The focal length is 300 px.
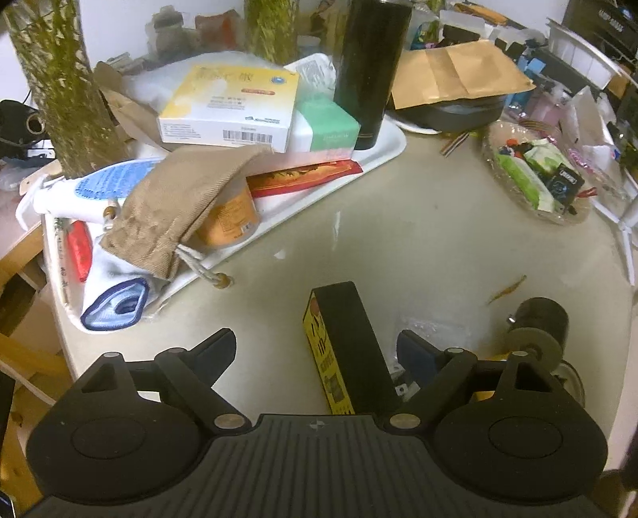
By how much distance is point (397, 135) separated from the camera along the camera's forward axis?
13.72 inches

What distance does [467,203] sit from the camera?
318 mm

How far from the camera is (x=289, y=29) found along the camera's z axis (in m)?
0.28

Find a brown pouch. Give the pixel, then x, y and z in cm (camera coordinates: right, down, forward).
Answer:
[176,207], at (-9.0, -3.7, 17.4)

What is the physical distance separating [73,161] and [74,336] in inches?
7.39

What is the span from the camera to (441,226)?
292mm

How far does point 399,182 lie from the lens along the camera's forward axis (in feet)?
1.06

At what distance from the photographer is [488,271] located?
0.874ft

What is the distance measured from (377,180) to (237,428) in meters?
0.31

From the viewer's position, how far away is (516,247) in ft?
0.95

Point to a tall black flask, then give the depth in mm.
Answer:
(371, 72), 259 mm

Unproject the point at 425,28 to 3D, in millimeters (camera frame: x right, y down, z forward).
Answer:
(215, -469, 414)

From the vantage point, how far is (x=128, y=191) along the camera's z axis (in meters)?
0.22

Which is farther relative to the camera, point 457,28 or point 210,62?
point 457,28

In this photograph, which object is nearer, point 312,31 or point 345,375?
point 345,375

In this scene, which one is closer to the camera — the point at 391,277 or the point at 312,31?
the point at 391,277

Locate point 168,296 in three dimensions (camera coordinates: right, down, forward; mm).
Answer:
(-111, 23, 203)

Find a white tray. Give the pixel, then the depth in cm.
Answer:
(383, 148), 33.8 cm

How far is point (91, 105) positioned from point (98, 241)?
0.16 m

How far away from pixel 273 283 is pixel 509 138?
0.47 meters
